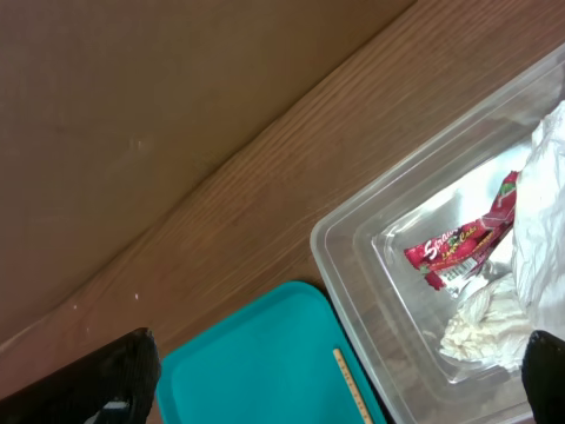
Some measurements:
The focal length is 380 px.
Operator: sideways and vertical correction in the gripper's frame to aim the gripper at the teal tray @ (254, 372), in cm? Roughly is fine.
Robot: left: 10, down: 30
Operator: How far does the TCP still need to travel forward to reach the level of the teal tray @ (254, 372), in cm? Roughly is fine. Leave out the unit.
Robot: 26
